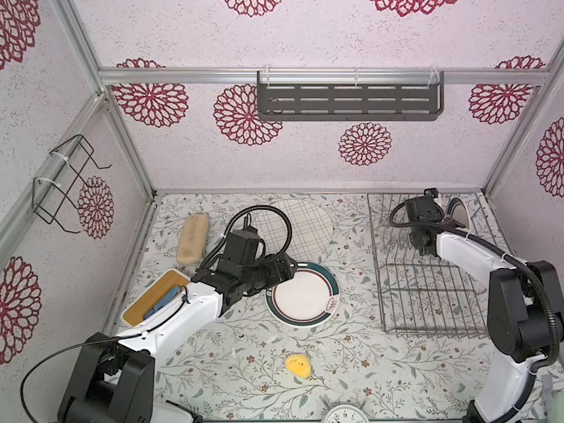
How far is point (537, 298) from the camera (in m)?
0.560
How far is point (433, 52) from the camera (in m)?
0.916
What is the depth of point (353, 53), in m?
0.915
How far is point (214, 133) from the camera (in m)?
1.097
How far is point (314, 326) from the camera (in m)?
0.919
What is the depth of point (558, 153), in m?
0.955
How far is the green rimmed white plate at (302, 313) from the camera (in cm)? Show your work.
Physical span ≈ 15.5 cm
Edges: (272, 313), (331, 313)
Span in pixels = 331 − 272 = 59 px
Focal length ≈ 360 px
Depth = focal length × physical span / span in pixels = 360 × 15.5 / 59 = 94.6 cm
